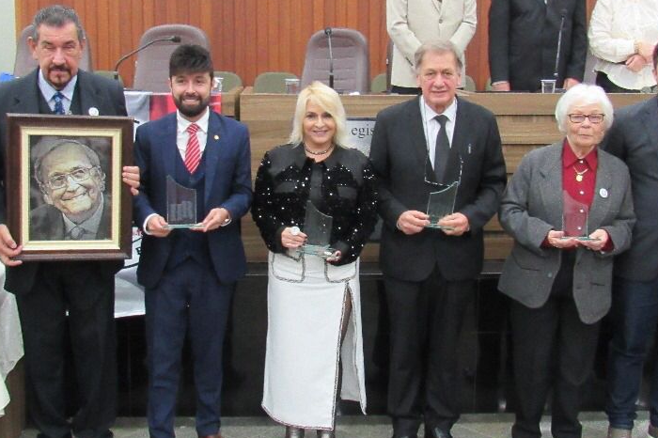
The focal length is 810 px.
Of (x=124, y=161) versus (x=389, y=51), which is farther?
(x=389, y=51)

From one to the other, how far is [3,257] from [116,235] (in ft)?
1.20

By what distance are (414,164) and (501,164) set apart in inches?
13.5

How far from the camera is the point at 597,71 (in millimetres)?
4383

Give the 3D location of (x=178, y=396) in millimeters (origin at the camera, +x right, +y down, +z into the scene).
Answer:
(-638, 747, 3509)

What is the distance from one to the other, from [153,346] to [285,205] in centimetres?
71

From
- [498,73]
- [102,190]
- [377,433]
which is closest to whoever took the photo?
[102,190]

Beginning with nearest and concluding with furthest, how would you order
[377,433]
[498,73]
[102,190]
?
[102,190], [377,433], [498,73]

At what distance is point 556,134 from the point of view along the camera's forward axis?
3762mm

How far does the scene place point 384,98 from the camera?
3.64m

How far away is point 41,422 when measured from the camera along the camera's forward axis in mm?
3021

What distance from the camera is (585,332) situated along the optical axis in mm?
3064

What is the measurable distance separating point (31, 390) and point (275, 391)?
901 mm

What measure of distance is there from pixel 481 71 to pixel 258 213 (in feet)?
16.4

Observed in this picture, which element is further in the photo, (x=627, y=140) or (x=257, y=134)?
(x=257, y=134)

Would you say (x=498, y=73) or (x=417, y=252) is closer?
(x=417, y=252)

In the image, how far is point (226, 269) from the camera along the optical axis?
2.96m

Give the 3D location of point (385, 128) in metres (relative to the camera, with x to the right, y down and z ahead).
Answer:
(0.21, -0.34, 3.06)

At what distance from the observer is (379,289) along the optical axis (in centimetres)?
349

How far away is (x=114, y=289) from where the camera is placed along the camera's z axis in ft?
10.2

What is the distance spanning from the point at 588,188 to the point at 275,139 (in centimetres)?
141

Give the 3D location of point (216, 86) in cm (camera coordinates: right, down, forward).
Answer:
(-46, -55, 332)

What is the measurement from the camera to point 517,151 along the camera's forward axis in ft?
12.2
